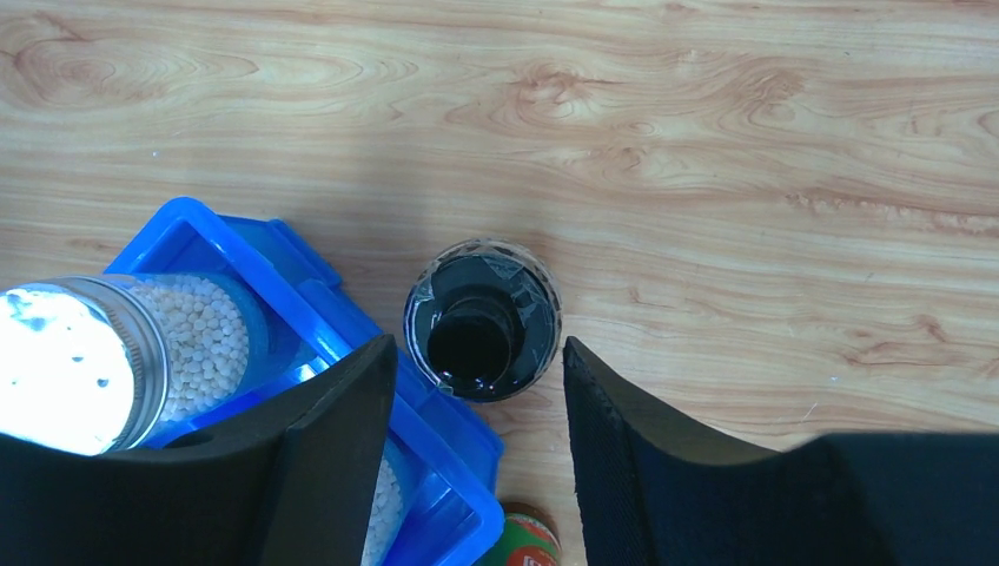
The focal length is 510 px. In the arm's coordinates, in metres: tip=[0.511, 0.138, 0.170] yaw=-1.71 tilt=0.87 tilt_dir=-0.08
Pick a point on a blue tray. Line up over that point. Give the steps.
Blue tray: pixel (192, 241)
Spot straight below the gripper: (474, 346)
Error right in the image ≈ -0.132 m
Error up in the image ≈ 0.036 m
Image right, in the arm's axes = (cos(yaw), sin(yaw)) = (cos(-1.71), sin(-1.71)) = (-0.139, -0.990)
Image up, in the arm's axes = (-sin(yaw), cos(yaw)) = (0.990, -0.139)
Move = error right × image right + error up × image up = -0.132 × (-0.139, -0.990) + 0.036 × (0.990, -0.139) = (0.054, 0.126) m
Goal = tip + move = (0.511, 0.138) + (0.054, 0.126) = (0.565, 0.264) m
Distance to move = √(0.054² + 0.126²) = 0.137 m
Already lined up (within 0.02 m)? 0.137 ≥ 0.02, so no
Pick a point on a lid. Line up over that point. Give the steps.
Lid: pixel (81, 406)
Spot straight below the gripper: (474, 346)
Error right in the image ≈ -0.111 m
Error up in the image ≈ -0.017 m
Image right, in the arm's axes = (cos(yaw), sin(yaw)) = (cos(-1.71), sin(-1.71)) = (-0.139, -0.990)
Image up, in the arm's axes = (-sin(yaw), cos(yaw)) = (0.990, -0.139)
Move = error right × image right + error up × image up = -0.111 × (-0.139, -0.990) + (-0.017) × (0.990, -0.139) = (-0.001, 0.112) m
Goal = tip + move = (0.511, 0.138) + (-0.001, 0.112) = (0.510, 0.250) m
Distance to move = √((-0.001)² + 0.112²) = 0.112 m
Already lined up (within 0.02 m)? 0.112 ≥ 0.02, so no
